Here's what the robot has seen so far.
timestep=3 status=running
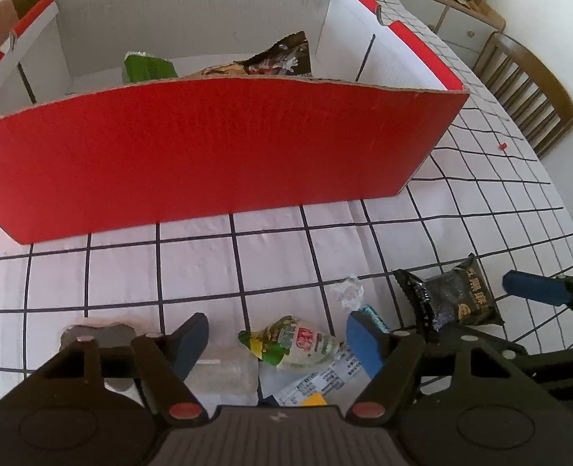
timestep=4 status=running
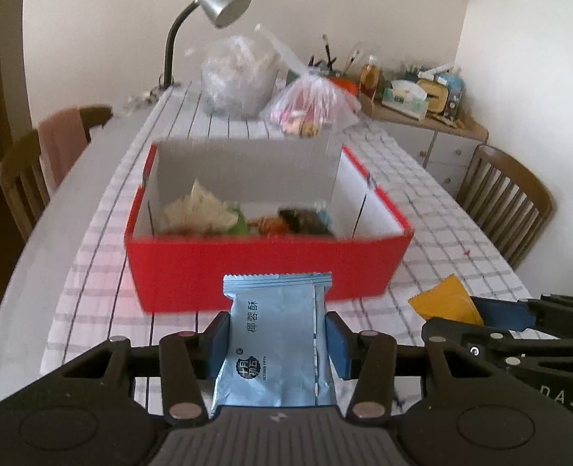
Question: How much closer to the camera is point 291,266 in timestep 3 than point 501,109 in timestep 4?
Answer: 77.8 cm

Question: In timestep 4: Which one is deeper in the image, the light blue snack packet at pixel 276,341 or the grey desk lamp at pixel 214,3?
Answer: the grey desk lamp

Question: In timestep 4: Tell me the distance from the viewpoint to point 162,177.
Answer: approximately 40.5 cm

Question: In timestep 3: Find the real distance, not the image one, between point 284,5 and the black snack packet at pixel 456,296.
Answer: approximately 28.9 cm

